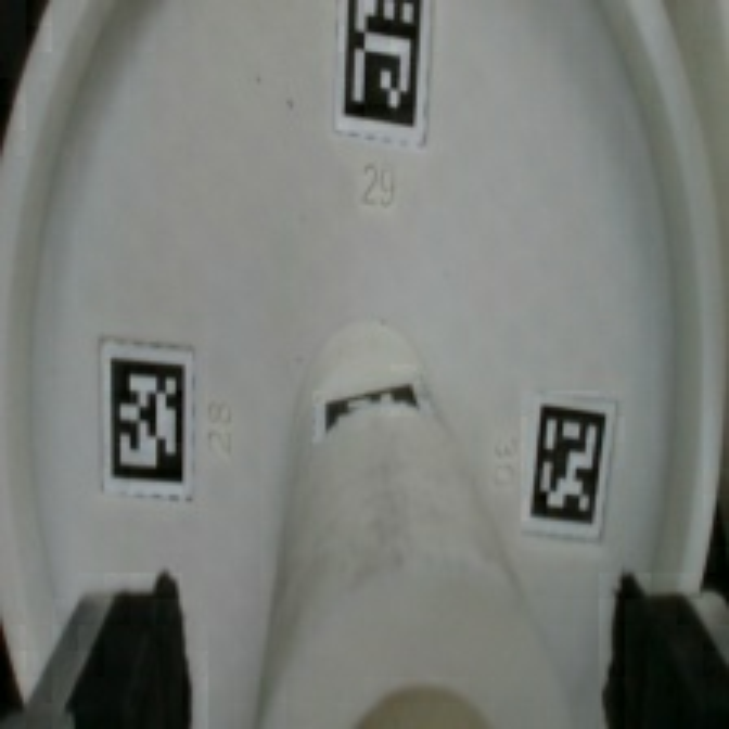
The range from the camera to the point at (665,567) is 16.2 cm.
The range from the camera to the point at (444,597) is 6.3 cm.
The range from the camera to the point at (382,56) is 14.2 cm.
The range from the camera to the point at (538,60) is 14.6 cm.
